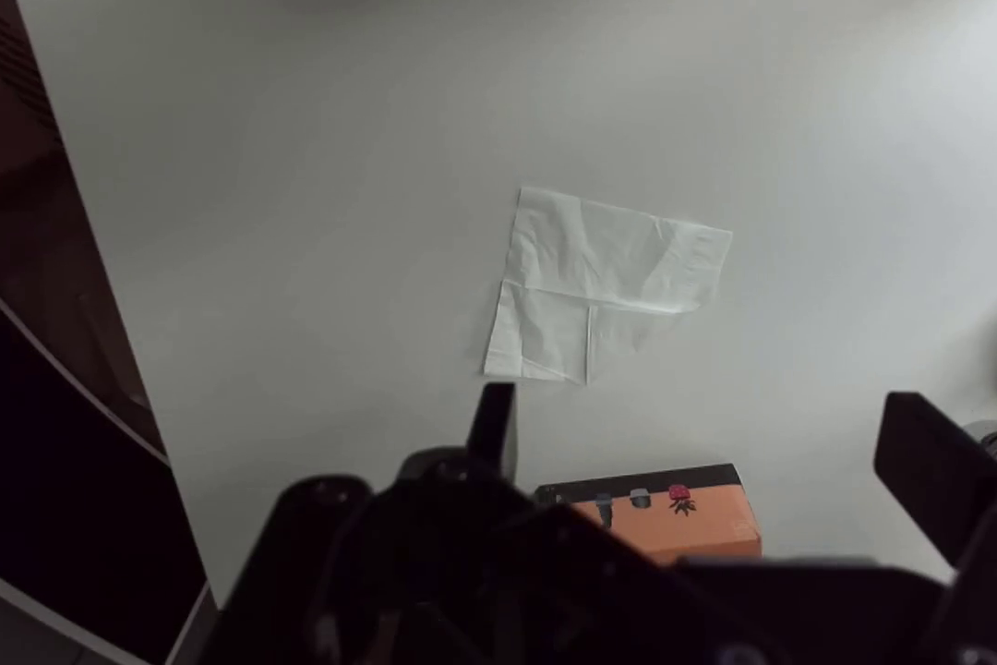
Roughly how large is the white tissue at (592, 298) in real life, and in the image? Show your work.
Actual size ≈ 19.0 cm
Endpoints: (503, 279), (681, 317)
Size in the image = √((681 − 503)² + (317 − 279)²) = 182 px
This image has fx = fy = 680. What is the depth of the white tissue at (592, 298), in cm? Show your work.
Depth = focal length × actual size / size in the image = 680 × 19.0 / 182 = 71.0 cm
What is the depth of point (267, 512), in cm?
80.5
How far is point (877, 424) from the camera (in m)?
0.807
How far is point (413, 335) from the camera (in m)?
0.704
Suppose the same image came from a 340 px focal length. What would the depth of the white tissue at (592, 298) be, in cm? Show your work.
Depth = focal length × actual size / size in the image = 340 × 19.0 / 182 = 35.5 cm
